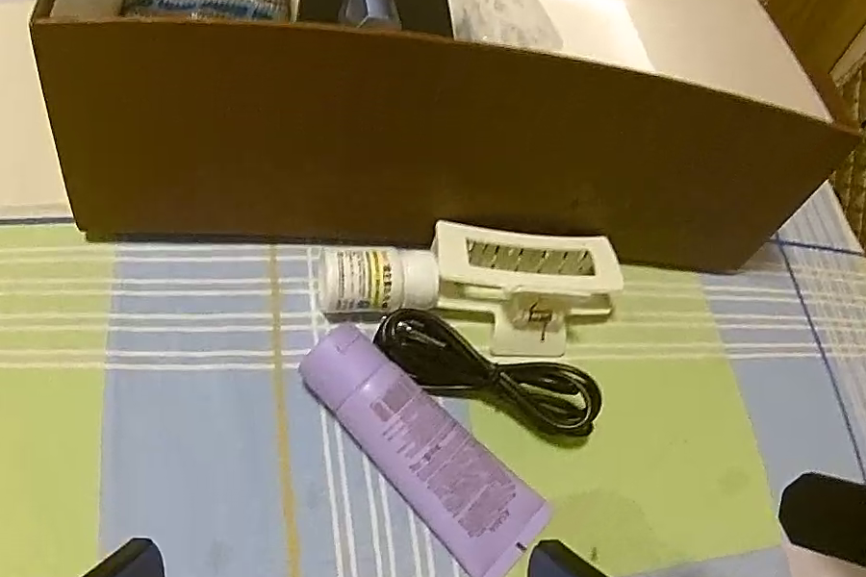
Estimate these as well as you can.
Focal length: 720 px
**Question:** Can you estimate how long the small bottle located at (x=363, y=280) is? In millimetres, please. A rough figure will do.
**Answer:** 49

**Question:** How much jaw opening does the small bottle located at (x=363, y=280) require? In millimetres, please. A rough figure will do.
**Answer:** 26

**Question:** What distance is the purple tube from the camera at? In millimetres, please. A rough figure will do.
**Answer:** 262

